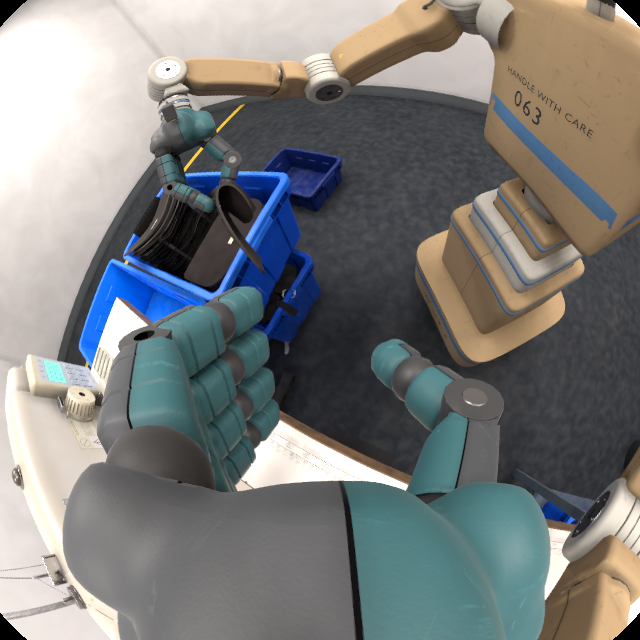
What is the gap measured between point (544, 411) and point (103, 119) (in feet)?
12.694

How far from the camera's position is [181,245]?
75.2 centimetres

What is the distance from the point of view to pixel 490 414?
0.301ft

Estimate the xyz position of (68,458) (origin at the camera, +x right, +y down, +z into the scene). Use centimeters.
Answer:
(-29.3, 16.2, 17.1)

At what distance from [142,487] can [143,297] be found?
1.402 m

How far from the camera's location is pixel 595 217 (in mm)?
206

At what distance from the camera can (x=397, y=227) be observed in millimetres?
1164

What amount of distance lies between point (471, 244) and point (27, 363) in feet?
3.200

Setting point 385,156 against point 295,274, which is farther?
point 385,156

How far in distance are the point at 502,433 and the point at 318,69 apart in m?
1.287

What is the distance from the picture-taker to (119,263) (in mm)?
880

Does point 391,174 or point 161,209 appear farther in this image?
point 391,174

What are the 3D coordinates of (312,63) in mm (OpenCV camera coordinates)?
(-15, -527, 353)

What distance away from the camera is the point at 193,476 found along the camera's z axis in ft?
0.136

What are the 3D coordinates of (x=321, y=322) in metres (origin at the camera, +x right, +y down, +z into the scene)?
(0.007, 0.011, 1.147)

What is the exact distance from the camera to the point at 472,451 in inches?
2.94

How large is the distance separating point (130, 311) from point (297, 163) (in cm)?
138.1

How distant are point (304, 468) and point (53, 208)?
2942mm

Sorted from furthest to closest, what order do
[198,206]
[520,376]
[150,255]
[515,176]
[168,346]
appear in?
[515,176], [520,376], [150,255], [198,206], [168,346]

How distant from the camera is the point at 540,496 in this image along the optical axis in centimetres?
51.4

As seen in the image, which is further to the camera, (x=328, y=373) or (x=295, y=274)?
(x=328, y=373)

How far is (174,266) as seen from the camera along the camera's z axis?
30.67 inches

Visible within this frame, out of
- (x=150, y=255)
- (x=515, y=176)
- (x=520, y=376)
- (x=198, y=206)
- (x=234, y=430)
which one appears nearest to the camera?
(x=234, y=430)
